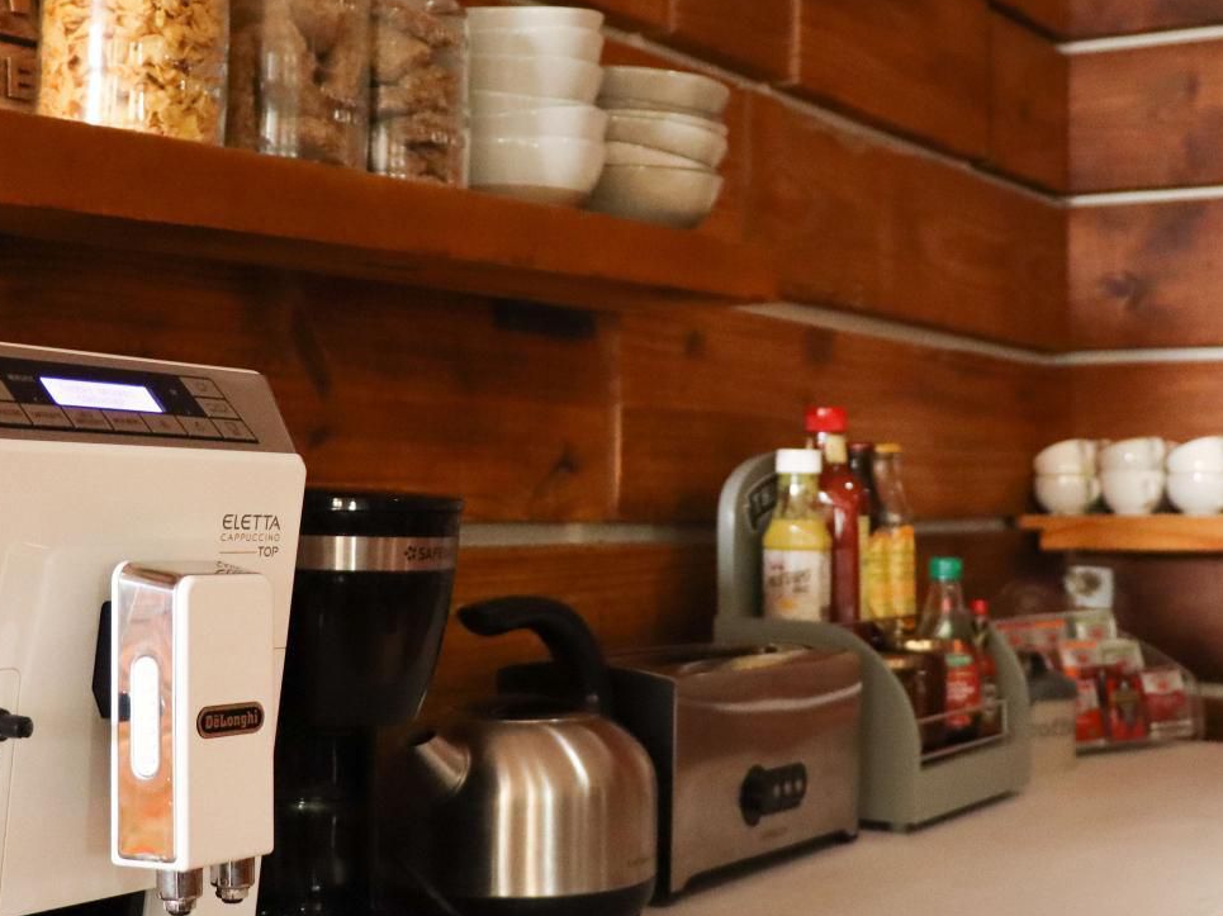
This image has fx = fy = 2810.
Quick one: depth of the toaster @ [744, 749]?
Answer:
2.37 m.
